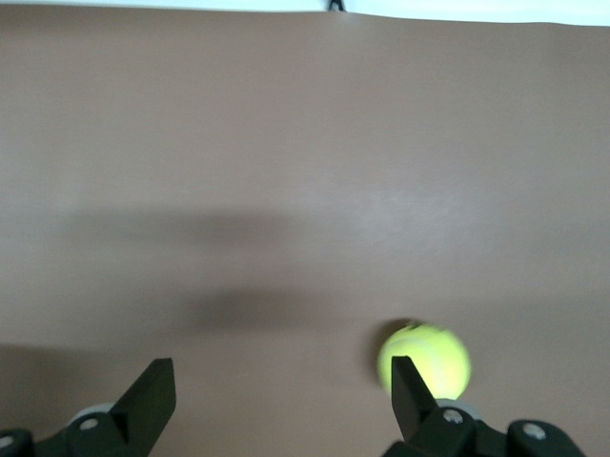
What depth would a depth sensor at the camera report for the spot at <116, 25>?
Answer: 33.1 centimetres
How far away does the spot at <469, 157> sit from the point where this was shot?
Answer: 32.9 centimetres
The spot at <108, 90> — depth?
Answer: 33.1 centimetres
